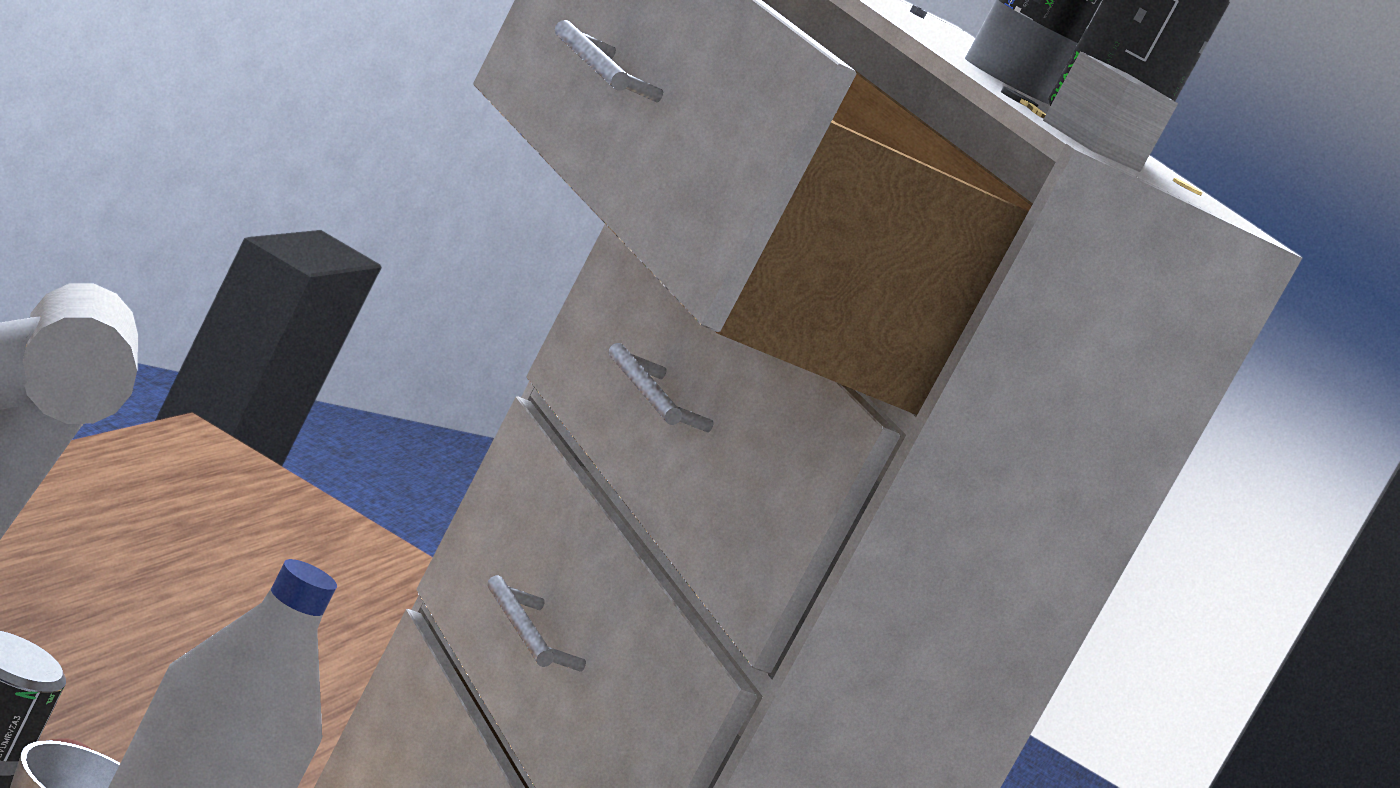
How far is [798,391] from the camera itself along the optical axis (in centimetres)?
172.8

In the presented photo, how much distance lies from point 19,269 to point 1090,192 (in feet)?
13.082

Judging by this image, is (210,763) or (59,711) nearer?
(210,763)

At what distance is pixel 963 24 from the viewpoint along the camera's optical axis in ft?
22.001

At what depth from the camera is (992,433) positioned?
1647 mm

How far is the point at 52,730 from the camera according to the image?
2.029m

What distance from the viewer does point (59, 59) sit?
16.984ft

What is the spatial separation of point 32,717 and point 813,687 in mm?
464

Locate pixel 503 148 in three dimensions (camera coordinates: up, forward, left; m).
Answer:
(0.481, 5.970, 0.385)

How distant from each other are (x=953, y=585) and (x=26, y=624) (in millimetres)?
796

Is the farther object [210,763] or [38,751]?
[38,751]

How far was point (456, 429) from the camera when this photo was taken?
6281 mm

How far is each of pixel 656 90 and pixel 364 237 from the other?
4.190 metres

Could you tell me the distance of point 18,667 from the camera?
177.4 centimetres

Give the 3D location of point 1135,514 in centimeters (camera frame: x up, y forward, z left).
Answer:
(-6.7, 170.1, -24.3)

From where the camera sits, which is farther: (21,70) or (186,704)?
(21,70)

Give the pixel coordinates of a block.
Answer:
[1110, 112]

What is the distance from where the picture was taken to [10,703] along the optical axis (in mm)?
1763
